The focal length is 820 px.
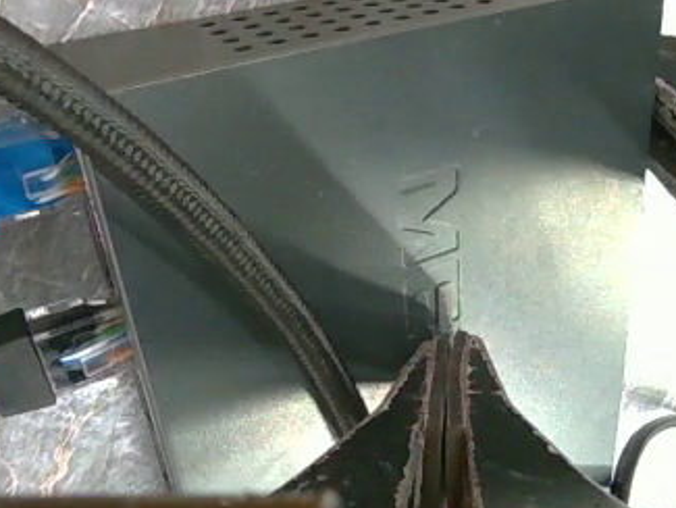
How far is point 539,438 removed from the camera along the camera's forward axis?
93mm

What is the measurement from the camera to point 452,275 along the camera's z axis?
14.3 centimetres

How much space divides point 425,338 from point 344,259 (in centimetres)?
2.6

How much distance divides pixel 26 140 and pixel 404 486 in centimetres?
6.8

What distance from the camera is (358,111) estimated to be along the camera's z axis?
0.397 ft

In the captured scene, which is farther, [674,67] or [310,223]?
[674,67]

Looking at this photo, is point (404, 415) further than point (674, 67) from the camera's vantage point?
No

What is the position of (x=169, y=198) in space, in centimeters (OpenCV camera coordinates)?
(-2.2, -0.7, 11.1)

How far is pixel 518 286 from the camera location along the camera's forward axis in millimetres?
152

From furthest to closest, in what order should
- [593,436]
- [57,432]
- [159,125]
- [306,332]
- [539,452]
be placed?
[593,436]
[57,432]
[306,332]
[159,125]
[539,452]

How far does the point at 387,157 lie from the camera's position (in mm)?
126

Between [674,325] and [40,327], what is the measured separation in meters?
0.173

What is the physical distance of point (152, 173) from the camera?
108 mm

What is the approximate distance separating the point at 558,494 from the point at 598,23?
85 millimetres

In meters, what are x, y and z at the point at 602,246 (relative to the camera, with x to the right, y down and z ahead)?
(0.052, -0.001, 0.157)

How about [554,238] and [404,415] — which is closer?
[404,415]

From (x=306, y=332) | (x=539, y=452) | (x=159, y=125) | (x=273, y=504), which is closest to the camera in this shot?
(x=273, y=504)

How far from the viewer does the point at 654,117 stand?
5.94 inches

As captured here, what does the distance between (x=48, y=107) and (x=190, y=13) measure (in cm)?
3.6

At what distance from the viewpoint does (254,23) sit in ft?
0.409

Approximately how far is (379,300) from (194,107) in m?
0.047

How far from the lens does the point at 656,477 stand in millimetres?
260

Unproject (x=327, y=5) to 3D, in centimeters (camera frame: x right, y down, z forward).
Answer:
(-0.1, -4.0, 13.1)
